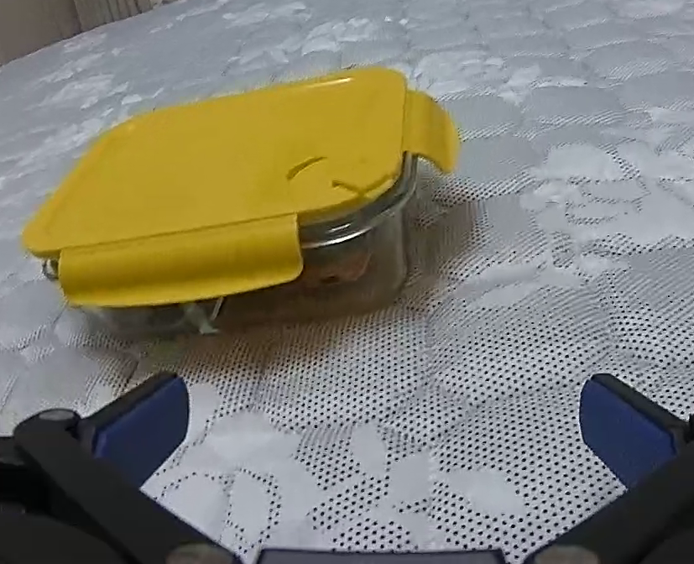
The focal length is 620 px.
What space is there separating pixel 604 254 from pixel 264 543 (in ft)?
0.615

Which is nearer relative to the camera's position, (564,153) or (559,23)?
(564,153)

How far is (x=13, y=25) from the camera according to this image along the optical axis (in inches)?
69.63

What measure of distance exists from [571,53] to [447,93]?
120mm

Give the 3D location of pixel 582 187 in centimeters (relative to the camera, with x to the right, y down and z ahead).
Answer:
(12.4, -4.9, 31.1)

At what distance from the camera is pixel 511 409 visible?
21.3 cm

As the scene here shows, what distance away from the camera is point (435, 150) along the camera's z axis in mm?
271

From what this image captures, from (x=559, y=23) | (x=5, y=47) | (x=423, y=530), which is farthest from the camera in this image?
(x=5, y=47)

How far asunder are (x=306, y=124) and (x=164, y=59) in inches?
24.38

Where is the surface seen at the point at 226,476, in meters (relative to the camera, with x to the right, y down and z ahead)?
(-0.045, 0.072, 0.220)

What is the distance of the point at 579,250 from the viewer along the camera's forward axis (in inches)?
10.71

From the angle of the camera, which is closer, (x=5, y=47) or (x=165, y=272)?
(x=165, y=272)

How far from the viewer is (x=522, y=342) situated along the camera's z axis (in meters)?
0.237

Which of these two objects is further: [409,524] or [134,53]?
[134,53]

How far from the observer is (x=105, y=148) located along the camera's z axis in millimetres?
346

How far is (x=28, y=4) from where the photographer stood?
1.846 m

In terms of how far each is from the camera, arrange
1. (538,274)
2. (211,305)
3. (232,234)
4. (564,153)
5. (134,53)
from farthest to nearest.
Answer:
(134,53) > (564,153) > (211,305) > (538,274) > (232,234)

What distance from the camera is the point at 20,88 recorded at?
1.019m

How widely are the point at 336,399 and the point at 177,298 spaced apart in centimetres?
7.5

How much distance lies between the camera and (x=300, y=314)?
0.948 ft

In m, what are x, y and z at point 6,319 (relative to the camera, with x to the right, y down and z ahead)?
(-0.218, 0.027, 0.357)

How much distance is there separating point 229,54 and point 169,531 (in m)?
0.743

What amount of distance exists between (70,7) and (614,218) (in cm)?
238.6
